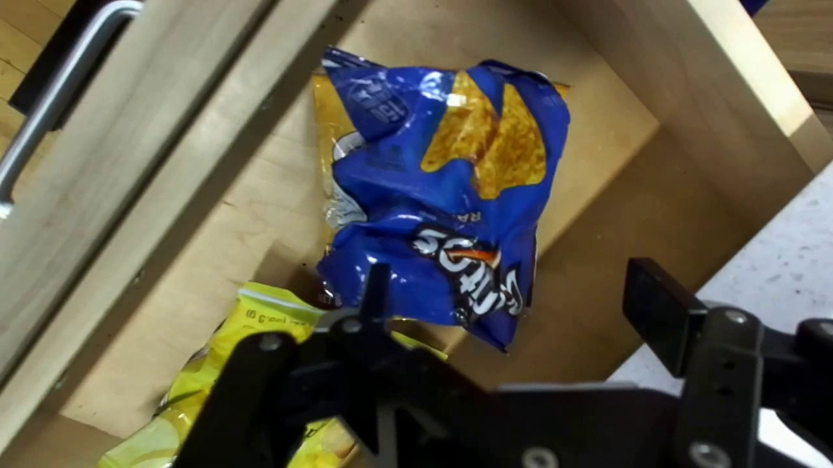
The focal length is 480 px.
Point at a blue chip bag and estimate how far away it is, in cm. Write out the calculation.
Pixel: (448, 189)
Edge pixels: (394, 318), (448, 70)
Size in the image = sqrt((448 - 394)**2 + (318 - 70)**2) = 254 px
Actual size ~ 9.7 cm
Distance = focal length * actual size / size in the image = 480 * 9.7 / 254 = 18.3 cm
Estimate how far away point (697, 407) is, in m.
0.08
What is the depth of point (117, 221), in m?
0.15
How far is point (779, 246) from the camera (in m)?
0.14
